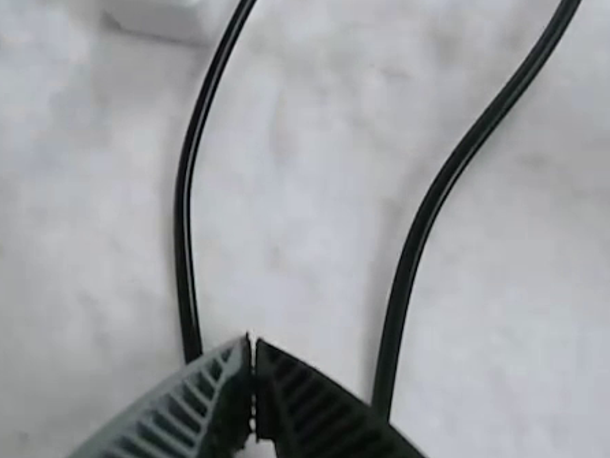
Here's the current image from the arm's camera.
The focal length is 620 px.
The camera is separated from the spot at <37, 440> by one hundred forty-five millimetres.
From the viewpoint of this photo, the spot at <40, 15> is one hundred sixty-six millimetres away.
The Euclidean distance from the spot at <144, 300> to the spot at <200, 440> measures sixty-one millimetres.
From where the picture was taken, the spot at <426, 434> is about one hundred thirty-five millimetres away.
Comparing how far the spot at <144, 300> and the spot at <200, 440> are from the camera, the farther is the spot at <144, 300>.
